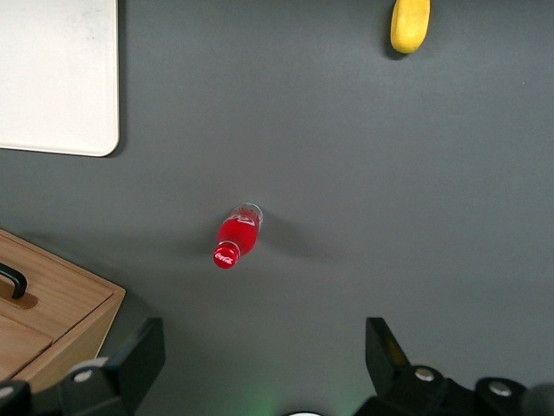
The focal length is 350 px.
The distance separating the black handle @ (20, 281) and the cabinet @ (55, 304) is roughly 2.3 in.
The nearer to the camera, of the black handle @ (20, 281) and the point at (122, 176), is the black handle @ (20, 281).
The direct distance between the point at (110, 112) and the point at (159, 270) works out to 10.7 in.
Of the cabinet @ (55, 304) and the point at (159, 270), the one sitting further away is the point at (159, 270).
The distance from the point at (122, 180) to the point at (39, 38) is 9.4 in.
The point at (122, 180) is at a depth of 22.1 in.
